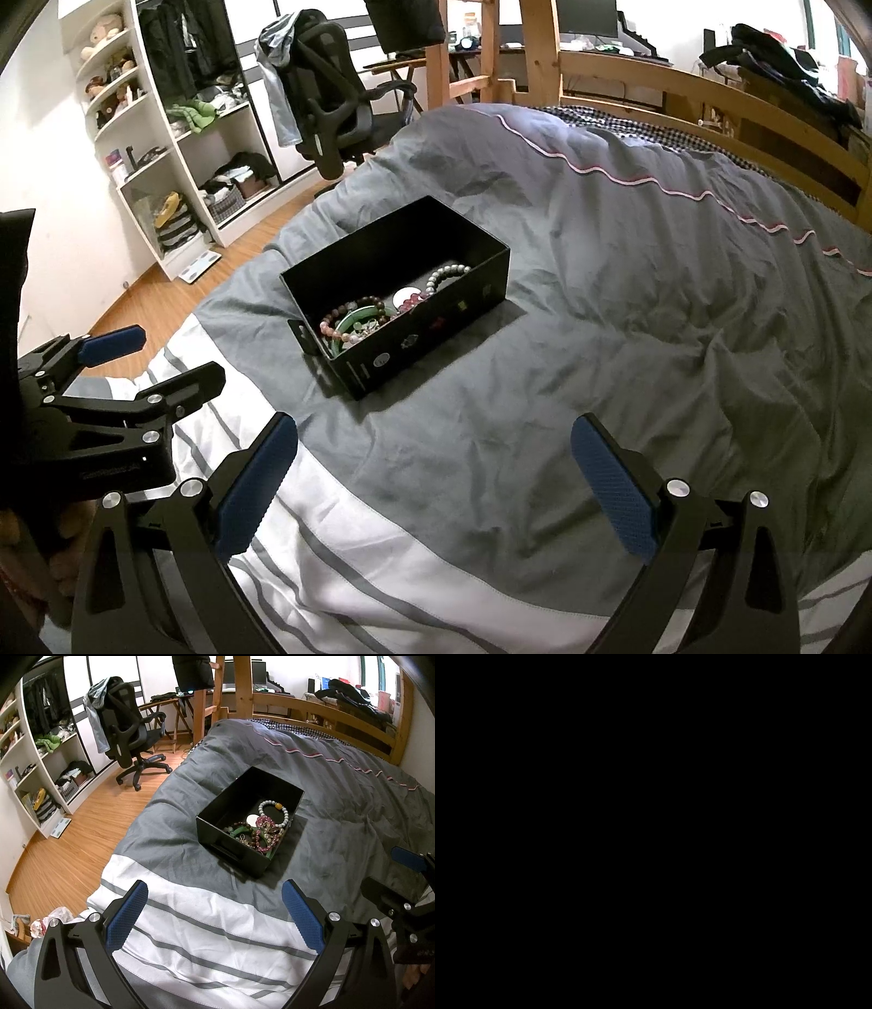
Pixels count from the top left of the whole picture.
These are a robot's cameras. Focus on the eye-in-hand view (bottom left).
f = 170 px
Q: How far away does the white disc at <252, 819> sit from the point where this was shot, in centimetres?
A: 31.0 centimetres.
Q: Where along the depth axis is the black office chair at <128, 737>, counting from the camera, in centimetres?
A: 102.9 centimetres.
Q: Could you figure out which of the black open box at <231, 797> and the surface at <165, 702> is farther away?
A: The surface at <165, 702>.
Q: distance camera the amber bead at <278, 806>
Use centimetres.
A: 32.4 centimetres.
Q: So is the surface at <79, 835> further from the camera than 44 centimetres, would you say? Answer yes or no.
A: Yes.
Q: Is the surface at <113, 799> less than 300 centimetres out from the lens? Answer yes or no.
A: Yes.
